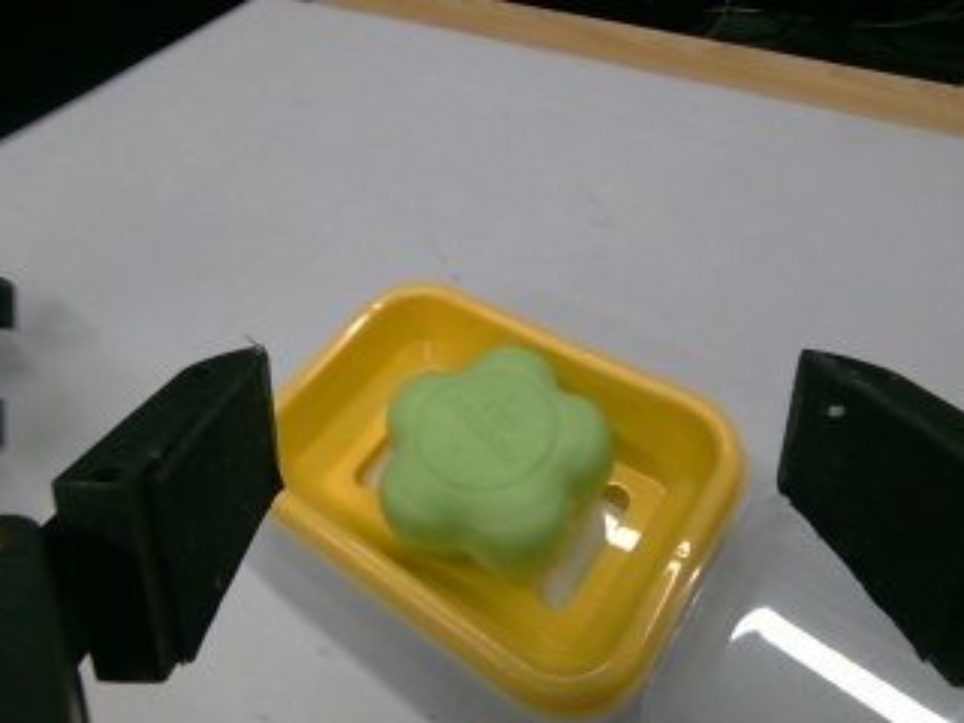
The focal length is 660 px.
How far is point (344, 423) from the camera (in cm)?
22.1
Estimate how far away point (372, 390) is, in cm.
22.8
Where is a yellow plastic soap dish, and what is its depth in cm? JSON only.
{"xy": [679, 423], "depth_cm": 18.5}
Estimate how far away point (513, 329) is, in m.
0.210
